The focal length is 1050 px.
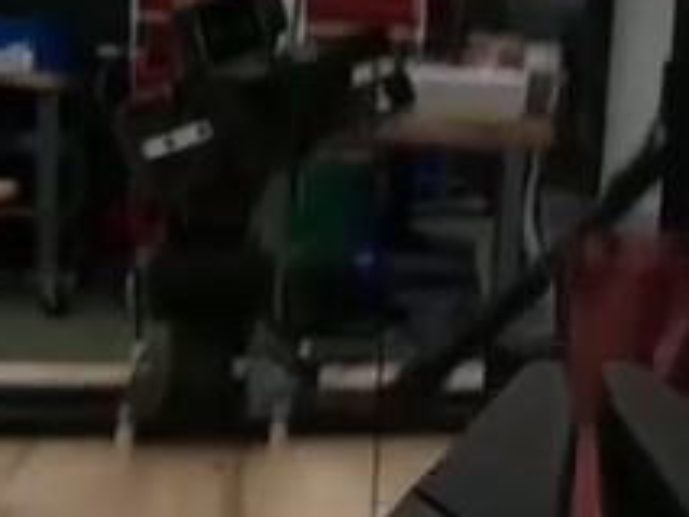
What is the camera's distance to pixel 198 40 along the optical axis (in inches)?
25.27

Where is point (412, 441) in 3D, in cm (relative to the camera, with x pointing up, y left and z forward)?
(-13.6, -5.3, 78.5)

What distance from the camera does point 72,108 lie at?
13.950 feet

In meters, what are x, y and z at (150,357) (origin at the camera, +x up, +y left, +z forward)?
(-0.072, 0.139, 0.803)

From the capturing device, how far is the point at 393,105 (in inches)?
26.46

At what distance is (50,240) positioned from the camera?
167.63 inches

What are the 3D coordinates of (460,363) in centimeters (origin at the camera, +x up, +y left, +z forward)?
(-8.5, -9.6, 84.7)

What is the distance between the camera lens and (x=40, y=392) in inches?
33.44

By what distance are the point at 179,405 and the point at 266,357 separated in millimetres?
78

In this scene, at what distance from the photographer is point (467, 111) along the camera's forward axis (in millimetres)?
2479

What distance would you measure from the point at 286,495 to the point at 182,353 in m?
0.157

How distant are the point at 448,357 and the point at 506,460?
0.769 metres

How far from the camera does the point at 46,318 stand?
13.458 feet

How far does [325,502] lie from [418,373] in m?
0.190

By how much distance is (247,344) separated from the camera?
0.804 metres

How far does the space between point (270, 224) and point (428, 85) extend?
70.70 inches

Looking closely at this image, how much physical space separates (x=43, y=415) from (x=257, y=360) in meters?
0.157

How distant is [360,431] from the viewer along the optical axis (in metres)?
0.803
